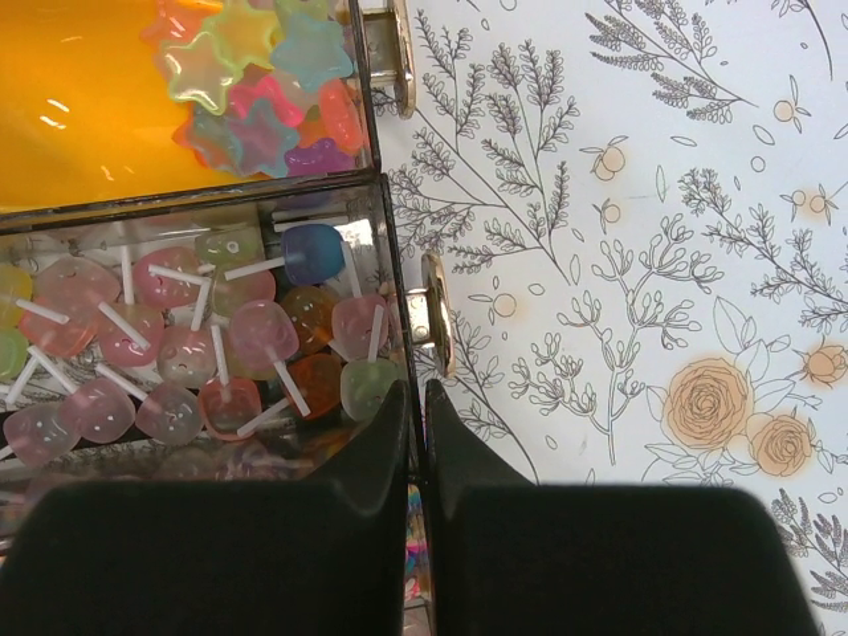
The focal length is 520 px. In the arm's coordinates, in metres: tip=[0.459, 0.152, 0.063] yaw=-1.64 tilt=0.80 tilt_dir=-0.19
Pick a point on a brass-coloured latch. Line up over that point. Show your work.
Brass-coloured latch: at (387, 25)
Spot straight below the gripper: (406, 364)
Error right in the image: about -0.008 m
Error up in the image: about 0.103 m
Image right, in the arm's axes = (cos(yaw), sin(yaw)) = (cos(-1.64), sin(-1.64)) = (-0.069, -0.998)
Image up, in the arm's axes = (-sin(yaw), cos(yaw)) = (0.998, -0.069)
Move = error right * image right + error up * image up = -0.008 * (-0.069, -0.998) + 0.103 * (0.998, -0.069) = (0.103, 0.001) m
Goal = tip + move = (0.459, 0.152) + (0.103, 0.001) = (0.562, 0.153) m
Length of the move = sqrt(0.103^2 + 0.001^2) = 0.103 m
Already lined up (within 0.02 m)? 0.103 >= 0.02, so no
